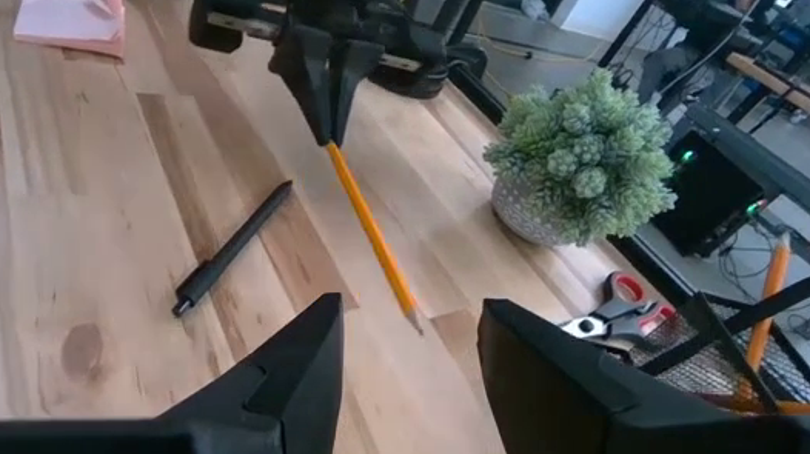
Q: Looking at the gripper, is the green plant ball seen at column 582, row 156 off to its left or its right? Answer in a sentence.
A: The side of the gripper that the green plant ball seen at column 582, row 156 is on is the right.
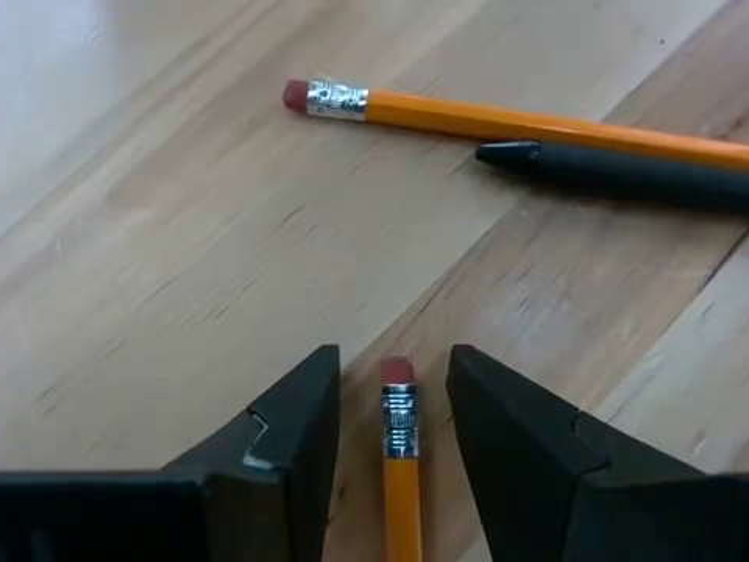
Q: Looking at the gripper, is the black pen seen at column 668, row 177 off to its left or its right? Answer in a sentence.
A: The side of the gripper that the black pen seen at column 668, row 177 is on is the right.
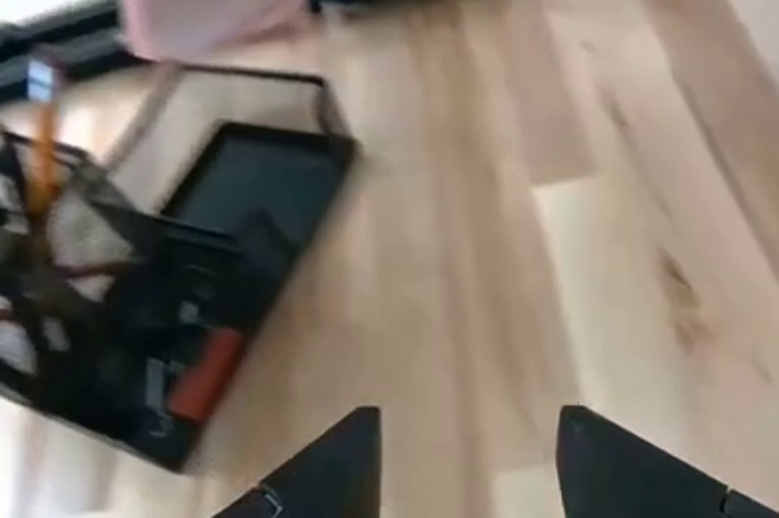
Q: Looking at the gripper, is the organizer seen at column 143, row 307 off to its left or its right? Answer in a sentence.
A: The side of the gripper that the organizer seen at column 143, row 307 is on is the left.
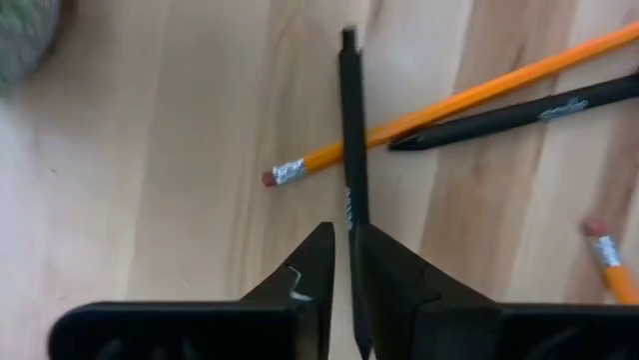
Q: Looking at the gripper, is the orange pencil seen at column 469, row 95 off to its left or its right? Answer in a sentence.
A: The side of the gripper that the orange pencil seen at column 469, row 95 is on is the right.
